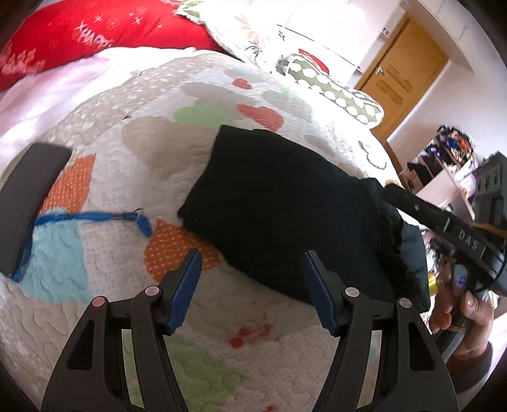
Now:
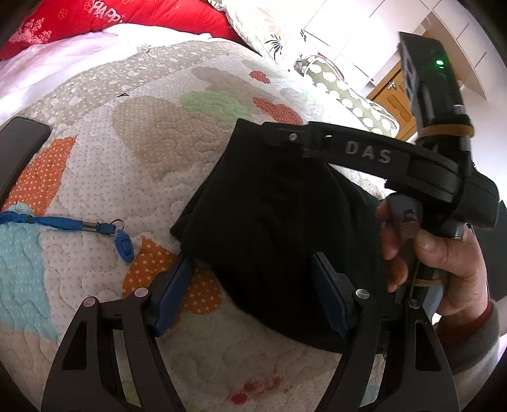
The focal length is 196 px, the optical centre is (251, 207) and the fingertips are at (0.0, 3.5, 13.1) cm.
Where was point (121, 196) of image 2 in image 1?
[139, 193]
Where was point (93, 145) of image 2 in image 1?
[111, 159]
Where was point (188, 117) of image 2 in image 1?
[182, 129]
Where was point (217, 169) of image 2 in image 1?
[208, 167]
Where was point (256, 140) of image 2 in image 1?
[238, 142]
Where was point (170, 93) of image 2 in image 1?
[165, 110]
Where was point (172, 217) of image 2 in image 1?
[178, 204]
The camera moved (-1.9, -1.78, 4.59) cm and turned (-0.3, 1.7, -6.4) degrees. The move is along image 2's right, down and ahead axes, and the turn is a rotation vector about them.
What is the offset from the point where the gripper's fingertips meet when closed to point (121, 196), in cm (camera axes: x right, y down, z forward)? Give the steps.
In image 1: (139, 193)
Lens distortion: too large to triangulate
Depth by eye ≈ 11.2 cm
Right of the camera ≈ -8.8 cm
Down from the camera ≈ -0.7 cm
From the fingertips = (right, down, depth) - fingertips = (-8.8, -0.7, 11.2) - (0.0, 3.5, 13.1) = (-8.8, -4.2, -1.9) cm
Would the fingertips close on that exact spot? no
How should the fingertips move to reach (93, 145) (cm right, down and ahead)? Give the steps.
In image 1: (111, 159)
Lens distortion: too large to triangulate
Depth by eye ≈ 11.6 cm
Right of the camera ≈ -13.0 cm
Down from the camera ≈ -5.1 cm
From the fingertips = (right, down, depth) - fingertips = (-13.0, -5.1, 11.6) - (0.0, 3.5, 13.1) = (-13.0, -8.6, -1.5) cm
Would the fingertips close on that exact spot? no
